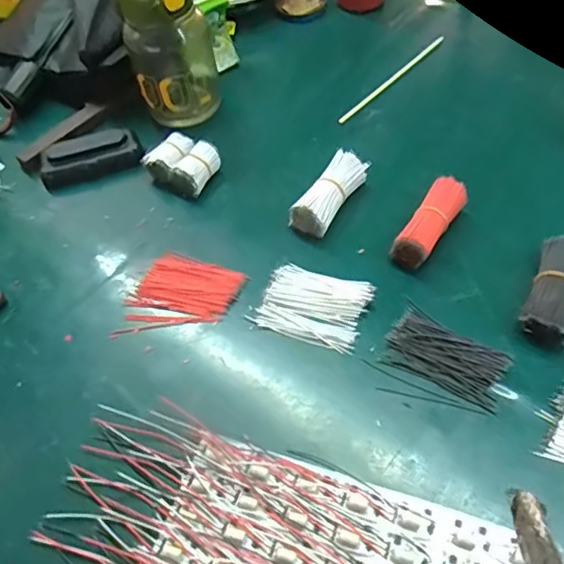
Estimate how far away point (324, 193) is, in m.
0.51
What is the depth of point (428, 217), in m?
0.48
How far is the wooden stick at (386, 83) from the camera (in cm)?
64.2
